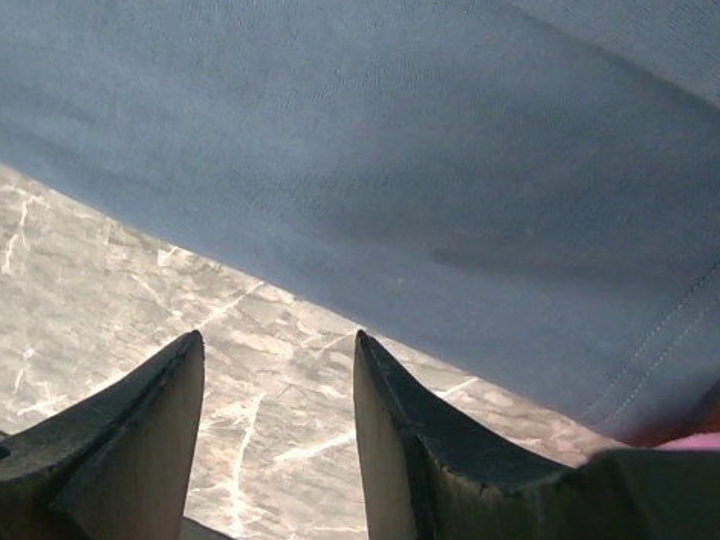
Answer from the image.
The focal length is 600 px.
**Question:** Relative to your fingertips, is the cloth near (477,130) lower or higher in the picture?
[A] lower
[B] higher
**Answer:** B

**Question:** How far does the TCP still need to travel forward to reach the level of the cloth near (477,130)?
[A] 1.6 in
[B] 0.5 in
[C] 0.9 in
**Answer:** A

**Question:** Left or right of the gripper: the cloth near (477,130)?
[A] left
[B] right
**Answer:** B

